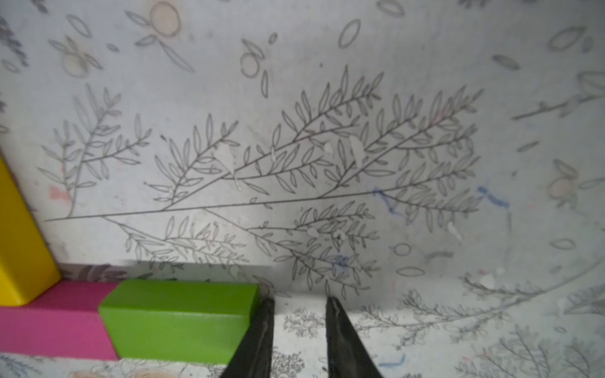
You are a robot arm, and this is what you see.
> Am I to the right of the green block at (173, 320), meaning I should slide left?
Yes.
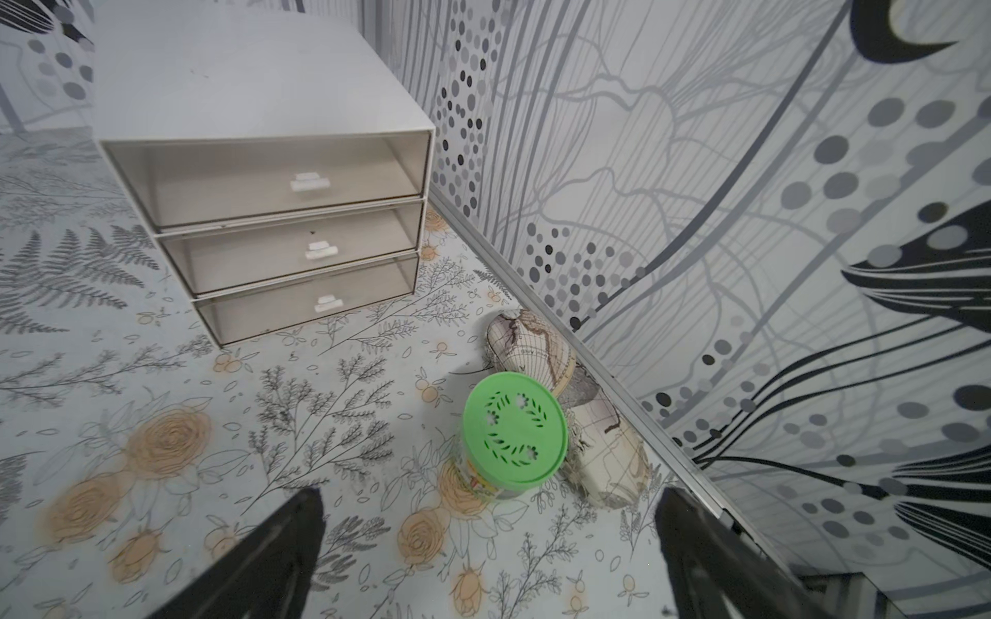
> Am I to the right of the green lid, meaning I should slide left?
No.
